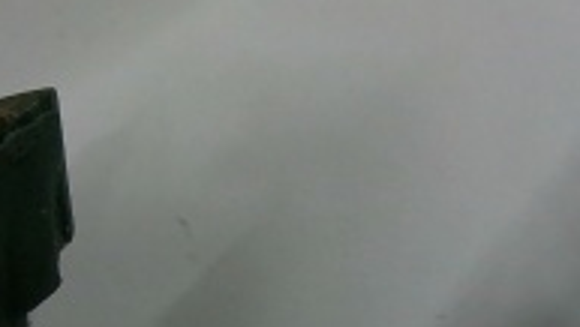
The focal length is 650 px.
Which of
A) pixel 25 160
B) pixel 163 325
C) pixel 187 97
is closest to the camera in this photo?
pixel 25 160

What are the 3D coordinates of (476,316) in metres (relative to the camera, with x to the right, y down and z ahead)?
(0.034, 0.028, 0.121)

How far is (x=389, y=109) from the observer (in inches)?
5.55

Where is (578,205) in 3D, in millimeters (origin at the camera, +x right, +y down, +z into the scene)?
(59, 8, 130)

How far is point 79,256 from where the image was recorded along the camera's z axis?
128mm

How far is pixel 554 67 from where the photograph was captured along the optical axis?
0.14 m

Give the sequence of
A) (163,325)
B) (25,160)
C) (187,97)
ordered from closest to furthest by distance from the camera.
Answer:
(25,160)
(163,325)
(187,97)

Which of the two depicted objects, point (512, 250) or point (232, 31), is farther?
point (232, 31)

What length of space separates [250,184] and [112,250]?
2.9cm

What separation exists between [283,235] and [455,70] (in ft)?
0.18

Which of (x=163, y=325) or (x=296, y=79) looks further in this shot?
(x=296, y=79)

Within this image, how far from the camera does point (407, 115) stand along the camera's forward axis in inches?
5.52

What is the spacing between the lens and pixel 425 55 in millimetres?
147

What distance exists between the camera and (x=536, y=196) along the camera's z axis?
131 millimetres

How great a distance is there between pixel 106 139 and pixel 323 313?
0.06m

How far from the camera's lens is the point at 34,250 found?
0.265 ft

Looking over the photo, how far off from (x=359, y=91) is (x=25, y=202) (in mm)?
82

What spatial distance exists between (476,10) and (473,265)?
2.50 inches

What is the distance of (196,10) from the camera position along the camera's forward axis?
0.15 metres

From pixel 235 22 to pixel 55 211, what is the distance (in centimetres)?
8.0

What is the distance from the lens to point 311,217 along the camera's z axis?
0.13 m

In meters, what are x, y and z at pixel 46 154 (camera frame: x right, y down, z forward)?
(-0.030, -0.001, 0.083)

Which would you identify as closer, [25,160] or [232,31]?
[25,160]
